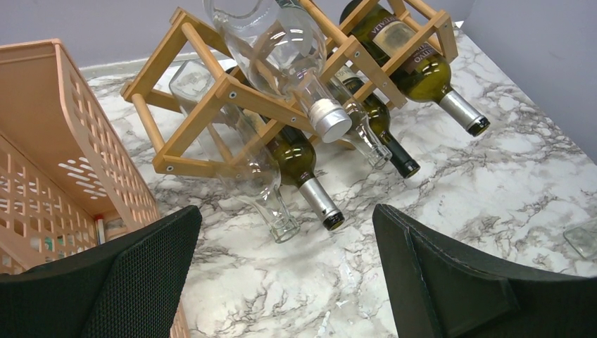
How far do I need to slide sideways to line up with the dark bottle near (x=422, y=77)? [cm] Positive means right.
+18.2
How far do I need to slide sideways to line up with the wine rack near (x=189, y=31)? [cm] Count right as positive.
-10.9
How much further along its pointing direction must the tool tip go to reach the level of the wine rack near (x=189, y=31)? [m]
0.240
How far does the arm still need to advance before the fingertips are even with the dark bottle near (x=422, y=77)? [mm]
300
